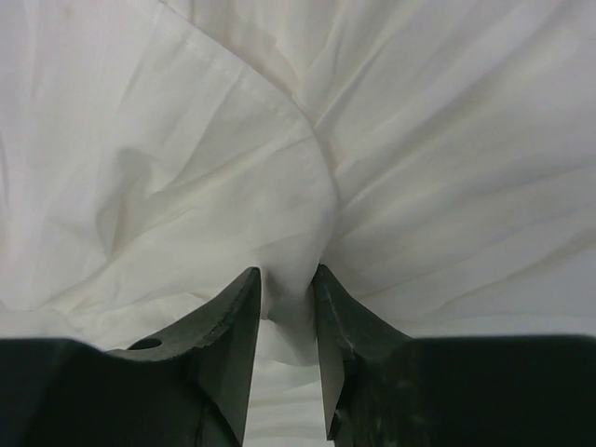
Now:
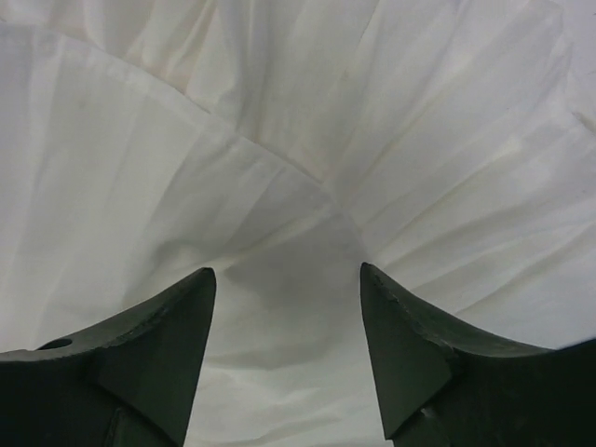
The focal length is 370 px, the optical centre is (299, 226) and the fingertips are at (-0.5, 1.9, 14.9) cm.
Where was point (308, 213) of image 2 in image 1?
[278, 133]
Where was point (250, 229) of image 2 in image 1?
[215, 147]
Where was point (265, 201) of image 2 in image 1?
[228, 113]
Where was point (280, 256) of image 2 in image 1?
[249, 184]
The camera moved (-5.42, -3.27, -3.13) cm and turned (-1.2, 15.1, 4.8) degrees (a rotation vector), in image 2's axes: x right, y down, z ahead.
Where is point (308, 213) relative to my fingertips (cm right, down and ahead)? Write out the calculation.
Same point in image 1: (278, 133)
Lens distortion: small
Corrected for the turn = (278, 133) rotated by (1.2, -15.1, -4.8) degrees = (167, 126)
Parallax in x = 167 − 308 = -141 px
Pixels from centre = 167 − 299 = -132 px
Depth = (focal length × move right − pixels from centre × move ahead) ÷ parallax = (370 × (-5.42) − (-132) × (-3.13)) ÷ (-141) = (-2005.4 − 413.16) ÷ (-141) = -2418.56 ÷ (-141) = 17.2 cm
Right of the camera = (x − centre x) × depth ÷ focal length = (308 − 299) × 17.2 ÷ 370 = 0.4 cm
Down from the camera = (y − centre y) × depth ÷ focal length = (213 − 226) × 17.2 ÷ 370 = -0.6 cm
From the fingertips = (right, down, depth) − fingertips = (0.4, -0.6, 17.2) − (-0.5, 1.9, 14.9) = (0.9, -2.5, 2.3) cm
Would the fingertips close on that exact spot? no
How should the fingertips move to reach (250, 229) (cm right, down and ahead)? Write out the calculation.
Same point in image 1: (215, 147)
Lens distortion: small
Corrected for the turn = (215, 147) rotated by (1.2, -15.1, -4.8) degrees = (95, 142)
Parallax in x = 95 − 250 = -155 px
Pixels from centre = 95 − 299 = -204 px
Depth = (focal length × move right − pixels from centre × move ahead) ÷ parallax = (370 × (-5.42) − (-204) × (-3.13)) ÷ (-155) = (-2005.4 − 638.52) ÷ (-155) = -2643.92 ÷ (-155) = 17.1 cm
Right of the camera = (x − centre x) × depth ÷ focal length = (250 − 299) × 17.1 ÷ 370 = -2.3 cm
Down from the camera = (y − centre y) × depth ÷ focal length = (229 − 226) × 17.1 ÷ 370 = 0.1 cm
From the fingertips = (right, down, depth) − fingertips = (-2.3, 0.1, 17.1) − (-0.5, 1.9, 14.9) = (-1.8, -1.8, 2.2) cm
Would the fingertips close on that exact spot? no
